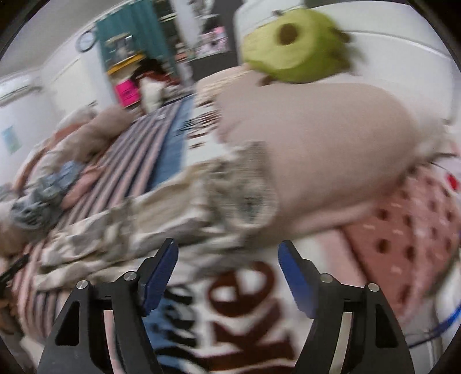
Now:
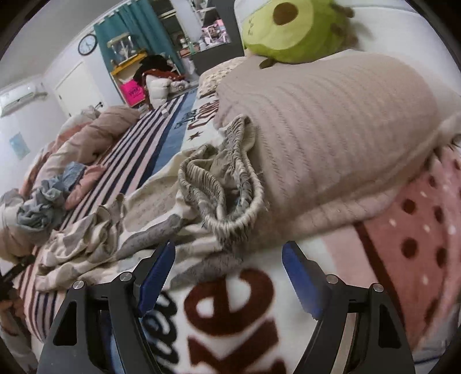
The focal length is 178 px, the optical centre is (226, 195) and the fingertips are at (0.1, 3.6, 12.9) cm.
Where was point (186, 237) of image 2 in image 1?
[203, 237]
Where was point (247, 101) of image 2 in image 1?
[252, 119]
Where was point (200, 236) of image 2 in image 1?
[216, 236]
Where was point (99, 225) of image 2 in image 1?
[111, 226]
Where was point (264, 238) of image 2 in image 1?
[269, 237]
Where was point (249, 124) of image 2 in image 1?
[264, 147]
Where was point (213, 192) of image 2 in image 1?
[230, 200]
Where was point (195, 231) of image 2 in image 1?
[212, 232]
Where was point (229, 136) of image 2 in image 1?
[247, 156]
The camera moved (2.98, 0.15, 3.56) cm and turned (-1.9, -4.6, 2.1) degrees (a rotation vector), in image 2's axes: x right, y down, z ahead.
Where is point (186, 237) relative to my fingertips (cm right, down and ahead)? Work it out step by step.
Same point in image 1: (203, 237)
Lens distortion: small
Without the rotation = (203, 237) rotated by (1.9, 4.6, -2.1) degrees = (219, 231)
Shift in x = 219 - 186 = 33 px
Pixels from centre = 219 - 226 = -7 px
Depth = (focal length * move right - pixels from centre * move ahead) / shift = (178 * 2.98 - (-7) * 3.56) / 33 = (530.44 - (-24.92)) / 33 = 555.36 / 33 = 16.8 cm
Right of the camera: about -3.9 cm
Down from the camera: about 4.1 cm
Offset = (right, down, depth) - fingertips = (-3.9, 4.1, 16.8) - (0.1, 3.6, 12.9) = (-4.0, 0.5, 3.9) cm
Is that point where the fingertips would close? no
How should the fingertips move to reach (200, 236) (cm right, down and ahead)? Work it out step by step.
Same point in image 1: (216, 236)
Lens distortion: small
Without the rotation = (216, 236) rotated by (1.9, 4.6, -2.1) degrees = (232, 230)
Shift in x = 232 - 200 = 32 px
Pixels from centre = 232 - 226 = 6 px
Depth = (focal length * move right - pixels from centre * move ahead) / shift = (178 * 2.98 - 6 * 3.56) / 32 = (530.44 - 21.36) / 32 = 509.08 / 32 = 15.9 cm
Right of the camera = (x - centre x) * depth / focal length = (200 - 226) * 15.9 / 178 = -2.3 cm
Down from the camera = (y - centre y) * depth / focal length = (236 - 195) * 15.9 / 178 = 3.7 cm
Offset = (right, down, depth) - fingertips = (-2.3, 3.7, 15.9) - (0.1, 3.6, 12.9) = (-2.4, 0.1, 3.0) cm
Is that point where the fingertips would close? no
